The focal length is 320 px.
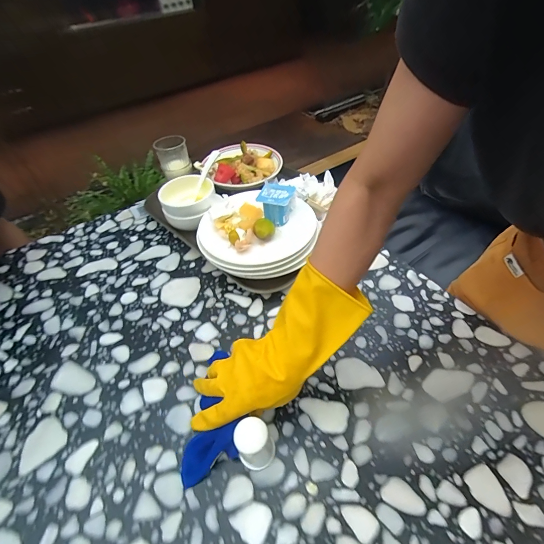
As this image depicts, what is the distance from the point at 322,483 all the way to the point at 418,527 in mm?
107

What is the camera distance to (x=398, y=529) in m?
0.345

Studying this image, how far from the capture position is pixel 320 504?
364 millimetres

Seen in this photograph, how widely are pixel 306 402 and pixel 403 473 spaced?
0.138 metres

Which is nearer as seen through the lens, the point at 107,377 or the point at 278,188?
the point at 107,377

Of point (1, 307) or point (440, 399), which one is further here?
point (1, 307)

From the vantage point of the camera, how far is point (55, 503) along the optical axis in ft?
1.240

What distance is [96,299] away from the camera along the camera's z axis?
1.935 ft

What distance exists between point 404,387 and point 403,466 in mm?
98

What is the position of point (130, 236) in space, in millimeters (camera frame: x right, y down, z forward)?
(-315, -79, 707)

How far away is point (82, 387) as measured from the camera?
475 millimetres

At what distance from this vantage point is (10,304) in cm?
59.3

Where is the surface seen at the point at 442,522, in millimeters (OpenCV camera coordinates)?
(185, 272, 345)

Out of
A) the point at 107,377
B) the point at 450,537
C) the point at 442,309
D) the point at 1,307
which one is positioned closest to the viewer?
the point at 450,537

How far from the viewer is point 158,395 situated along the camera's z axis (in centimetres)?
46.1

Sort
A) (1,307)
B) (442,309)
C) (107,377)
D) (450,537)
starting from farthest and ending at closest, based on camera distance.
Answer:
(1,307)
(442,309)
(107,377)
(450,537)

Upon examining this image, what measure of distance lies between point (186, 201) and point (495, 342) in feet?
1.967

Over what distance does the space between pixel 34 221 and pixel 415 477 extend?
2023 millimetres

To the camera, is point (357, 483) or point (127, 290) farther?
point (127, 290)

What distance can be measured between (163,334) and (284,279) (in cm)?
22.4

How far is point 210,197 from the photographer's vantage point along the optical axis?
0.644 m

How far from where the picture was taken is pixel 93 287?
611 millimetres

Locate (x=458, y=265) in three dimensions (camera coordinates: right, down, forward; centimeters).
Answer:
(49.8, -1.7, 85.0)
